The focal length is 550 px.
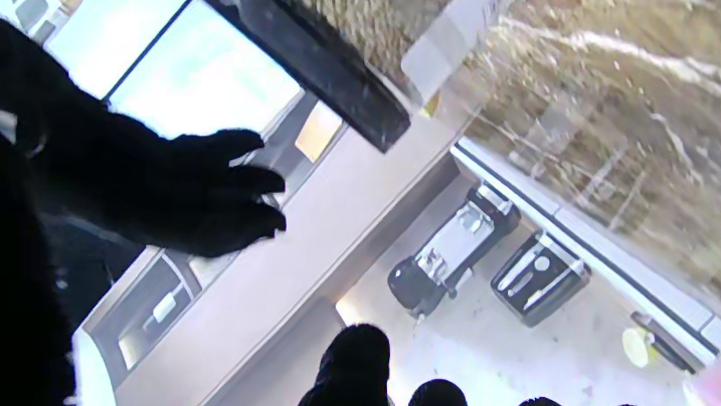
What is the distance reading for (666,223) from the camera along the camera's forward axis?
36.0 cm

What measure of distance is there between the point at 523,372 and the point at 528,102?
41.7 cm

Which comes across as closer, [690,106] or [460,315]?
[690,106]

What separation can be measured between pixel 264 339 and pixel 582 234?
1.706 feet

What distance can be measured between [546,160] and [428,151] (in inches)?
17.96

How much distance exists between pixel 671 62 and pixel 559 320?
1.785 ft

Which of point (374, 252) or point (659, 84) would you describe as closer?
point (659, 84)

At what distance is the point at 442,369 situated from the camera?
720 millimetres

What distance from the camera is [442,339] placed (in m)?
0.74

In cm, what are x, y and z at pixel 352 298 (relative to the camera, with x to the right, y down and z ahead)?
(-1.1, 15.2, 86.2)

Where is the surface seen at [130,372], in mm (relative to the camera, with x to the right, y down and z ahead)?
(-429, 319, 1048)

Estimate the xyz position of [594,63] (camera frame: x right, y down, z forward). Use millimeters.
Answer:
(102, -60, 235)

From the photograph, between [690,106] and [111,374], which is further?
[111,374]

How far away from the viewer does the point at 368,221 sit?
3.022 feet

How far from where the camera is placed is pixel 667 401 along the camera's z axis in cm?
57.1

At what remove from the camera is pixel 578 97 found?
0.28 m

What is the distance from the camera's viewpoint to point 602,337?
63.8cm

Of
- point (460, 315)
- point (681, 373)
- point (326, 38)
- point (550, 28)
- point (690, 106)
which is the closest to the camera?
point (326, 38)

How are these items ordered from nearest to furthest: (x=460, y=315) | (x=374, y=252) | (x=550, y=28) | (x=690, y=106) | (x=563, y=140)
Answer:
(x=690, y=106) → (x=550, y=28) → (x=563, y=140) → (x=460, y=315) → (x=374, y=252)

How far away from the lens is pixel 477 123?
58.7 centimetres

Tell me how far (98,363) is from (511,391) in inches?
32.99

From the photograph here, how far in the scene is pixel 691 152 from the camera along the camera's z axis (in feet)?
0.77

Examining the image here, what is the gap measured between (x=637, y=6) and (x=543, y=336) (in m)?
0.57
